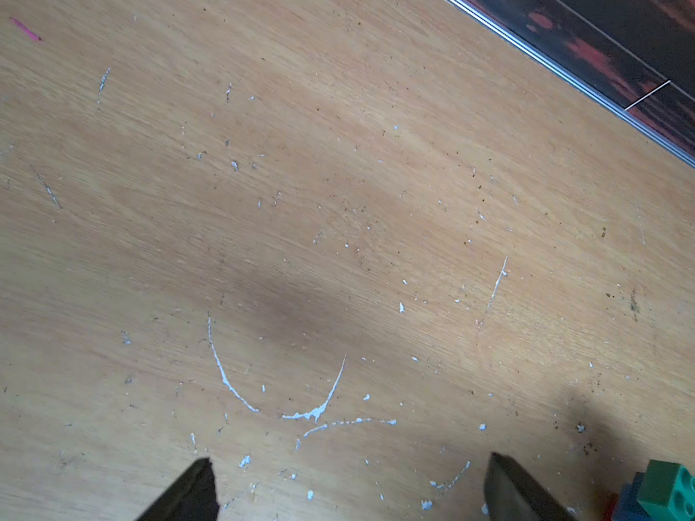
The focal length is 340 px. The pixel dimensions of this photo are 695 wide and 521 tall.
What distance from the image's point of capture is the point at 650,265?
1.292ft

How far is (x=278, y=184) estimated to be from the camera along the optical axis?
274 mm

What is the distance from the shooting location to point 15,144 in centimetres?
22.1

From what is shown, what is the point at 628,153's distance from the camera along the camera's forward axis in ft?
1.470

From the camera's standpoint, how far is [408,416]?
0.249 m

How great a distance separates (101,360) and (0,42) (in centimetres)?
21.7

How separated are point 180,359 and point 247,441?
0.065m

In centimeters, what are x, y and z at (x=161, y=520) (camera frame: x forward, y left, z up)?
(7.2, 4.1, -5.4)

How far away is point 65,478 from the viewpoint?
7.00 inches

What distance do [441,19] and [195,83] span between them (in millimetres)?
293

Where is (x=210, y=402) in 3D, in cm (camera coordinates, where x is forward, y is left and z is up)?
(21.1, 8.6, -8.4)

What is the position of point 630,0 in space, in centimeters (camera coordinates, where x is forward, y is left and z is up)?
(39.5, -31.2, 26.9)

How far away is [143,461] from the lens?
0.191 m

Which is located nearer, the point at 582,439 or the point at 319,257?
the point at 319,257

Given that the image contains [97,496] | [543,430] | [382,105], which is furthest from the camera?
[382,105]

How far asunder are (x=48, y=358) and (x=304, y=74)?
277 mm

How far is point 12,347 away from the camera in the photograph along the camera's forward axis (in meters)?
0.188

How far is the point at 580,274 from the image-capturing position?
0.351 m

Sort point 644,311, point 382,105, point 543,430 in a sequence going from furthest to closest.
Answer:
1. point 644,311
2. point 382,105
3. point 543,430

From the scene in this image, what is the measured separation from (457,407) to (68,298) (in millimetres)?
275

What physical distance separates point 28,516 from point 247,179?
0.734ft

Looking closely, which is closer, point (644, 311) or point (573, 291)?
point (573, 291)

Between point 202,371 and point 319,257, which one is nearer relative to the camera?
point 202,371
